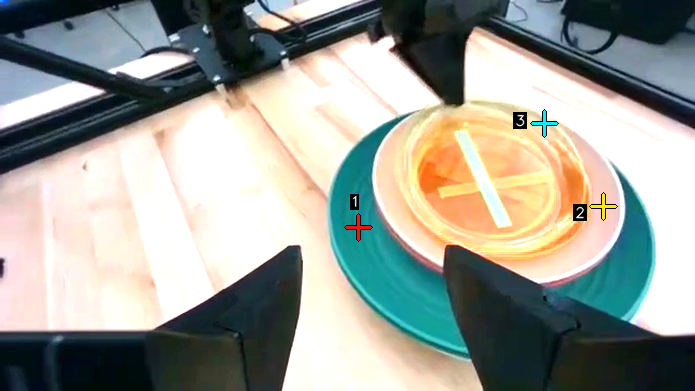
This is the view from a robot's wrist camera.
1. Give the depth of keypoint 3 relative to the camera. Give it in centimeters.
33.1
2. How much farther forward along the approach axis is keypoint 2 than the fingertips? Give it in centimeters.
16.3
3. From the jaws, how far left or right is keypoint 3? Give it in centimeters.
17.7 right
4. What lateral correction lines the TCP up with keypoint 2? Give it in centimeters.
19.5 right
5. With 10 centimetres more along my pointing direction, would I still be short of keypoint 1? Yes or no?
yes
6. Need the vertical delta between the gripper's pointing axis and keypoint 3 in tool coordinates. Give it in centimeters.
0.5 up
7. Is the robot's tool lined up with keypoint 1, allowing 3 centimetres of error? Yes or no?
no
